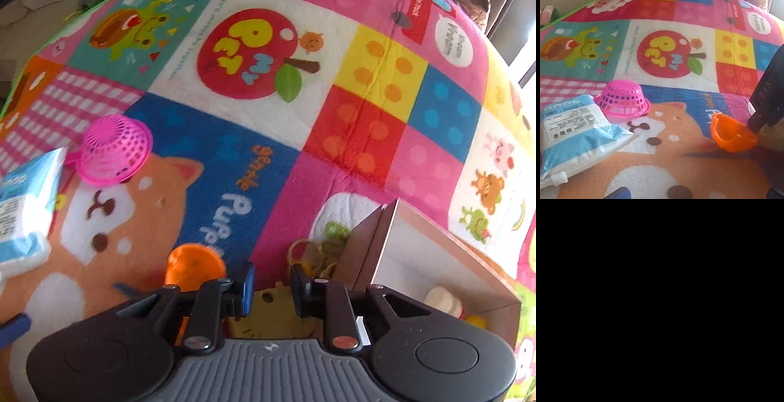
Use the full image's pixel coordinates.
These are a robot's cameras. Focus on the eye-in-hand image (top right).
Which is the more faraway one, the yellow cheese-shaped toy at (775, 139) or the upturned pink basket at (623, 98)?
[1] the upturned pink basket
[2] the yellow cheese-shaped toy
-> [1] the upturned pink basket
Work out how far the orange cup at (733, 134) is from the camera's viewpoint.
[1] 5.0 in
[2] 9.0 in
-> [2] 9.0 in
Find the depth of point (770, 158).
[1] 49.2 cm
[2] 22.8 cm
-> [2] 22.8 cm
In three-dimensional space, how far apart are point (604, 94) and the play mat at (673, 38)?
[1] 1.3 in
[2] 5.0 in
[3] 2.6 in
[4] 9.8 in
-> [4] 9.8 in
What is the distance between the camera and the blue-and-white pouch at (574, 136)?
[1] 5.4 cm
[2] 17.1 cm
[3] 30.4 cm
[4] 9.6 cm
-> [2] 17.1 cm
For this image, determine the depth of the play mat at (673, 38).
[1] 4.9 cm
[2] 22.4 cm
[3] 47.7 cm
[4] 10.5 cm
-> [3] 47.7 cm
